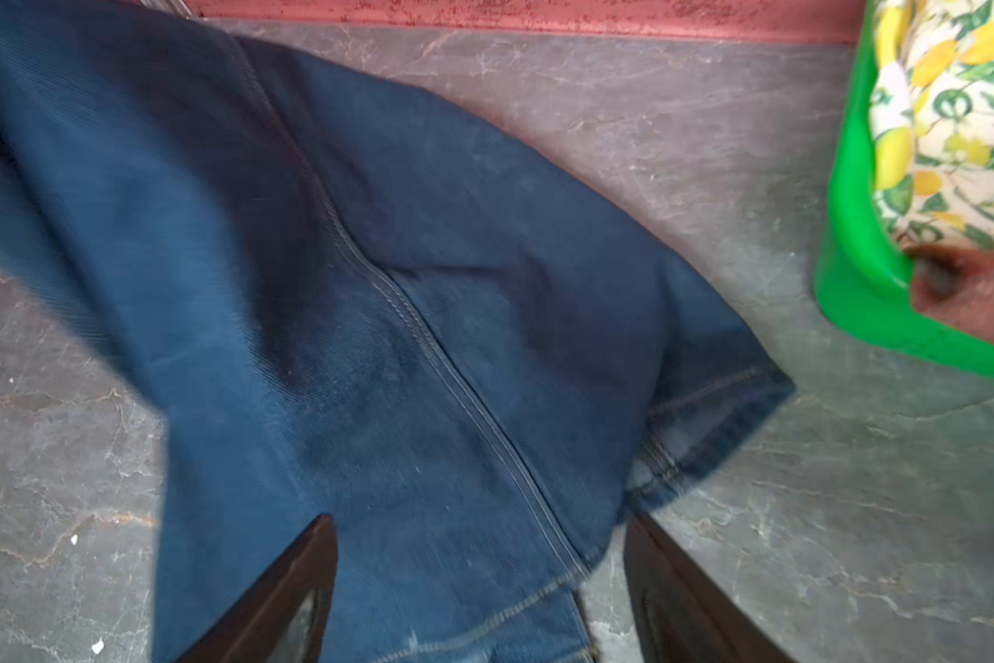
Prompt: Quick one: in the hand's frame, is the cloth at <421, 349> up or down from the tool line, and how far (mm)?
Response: 32 mm down

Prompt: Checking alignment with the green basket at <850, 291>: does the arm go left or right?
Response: right

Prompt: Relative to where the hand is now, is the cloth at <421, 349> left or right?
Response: left

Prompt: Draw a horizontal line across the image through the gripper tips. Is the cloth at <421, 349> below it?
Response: no

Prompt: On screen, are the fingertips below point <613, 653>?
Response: no

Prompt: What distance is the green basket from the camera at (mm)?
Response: 213 mm

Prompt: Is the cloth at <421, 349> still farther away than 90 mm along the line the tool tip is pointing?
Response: yes

